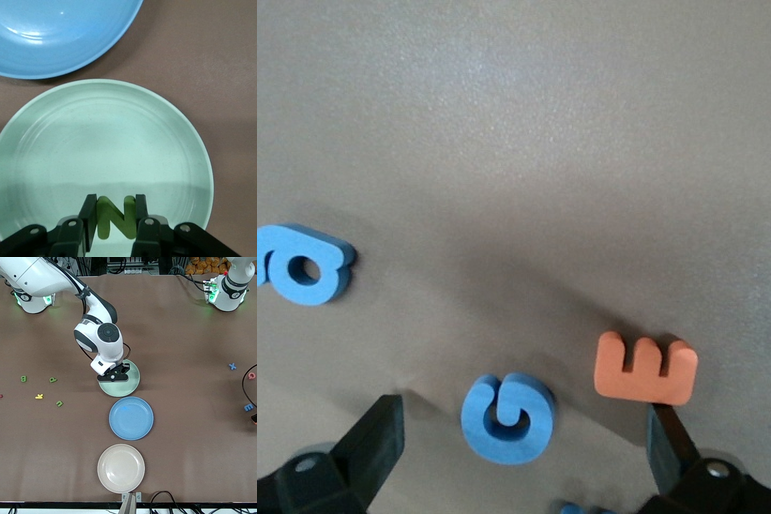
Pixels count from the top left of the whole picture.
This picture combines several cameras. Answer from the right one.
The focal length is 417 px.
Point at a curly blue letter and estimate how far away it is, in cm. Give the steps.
Pixel: (507, 416)
Edges: (460, 419), (554, 419)
Span in the image = 554 - 460 = 94 px
Actual span ~ 3.2 cm
Distance from the camera = focal length * actual span / span in the image = 417 * 3.2 / 94 = 14.2 cm
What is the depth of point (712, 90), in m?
0.125
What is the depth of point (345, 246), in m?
0.138
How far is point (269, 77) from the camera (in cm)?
13.2
